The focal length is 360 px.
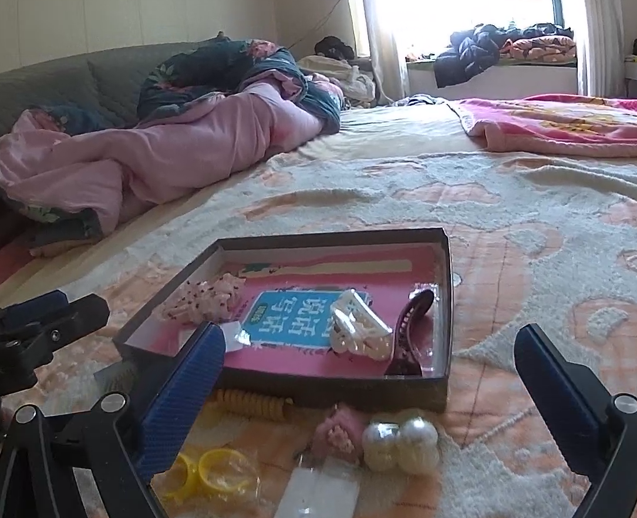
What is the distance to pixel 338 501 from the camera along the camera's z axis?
164mm

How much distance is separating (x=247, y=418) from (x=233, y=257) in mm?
274

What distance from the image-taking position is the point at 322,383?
9.07 inches

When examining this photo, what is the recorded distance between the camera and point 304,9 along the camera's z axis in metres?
2.49

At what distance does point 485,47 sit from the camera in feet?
7.17

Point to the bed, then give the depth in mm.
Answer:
(607, 223), 370 mm

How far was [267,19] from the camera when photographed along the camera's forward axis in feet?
8.32

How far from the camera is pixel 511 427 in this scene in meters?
0.19

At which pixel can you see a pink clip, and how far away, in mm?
(337,434), 195 mm

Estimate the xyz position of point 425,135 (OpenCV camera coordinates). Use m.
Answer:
(0.306, -0.357, 0.968)

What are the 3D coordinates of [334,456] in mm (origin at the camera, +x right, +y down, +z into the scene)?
(6, 117, 192)

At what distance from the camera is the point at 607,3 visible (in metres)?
1.47

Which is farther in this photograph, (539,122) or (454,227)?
(539,122)

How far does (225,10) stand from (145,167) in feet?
6.69

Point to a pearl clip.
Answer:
[402, 440]

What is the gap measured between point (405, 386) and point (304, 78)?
123.5 cm

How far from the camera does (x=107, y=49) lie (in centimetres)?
138.9

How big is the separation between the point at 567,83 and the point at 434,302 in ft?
9.11

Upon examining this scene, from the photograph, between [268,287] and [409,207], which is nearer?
[268,287]

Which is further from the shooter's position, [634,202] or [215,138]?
[215,138]
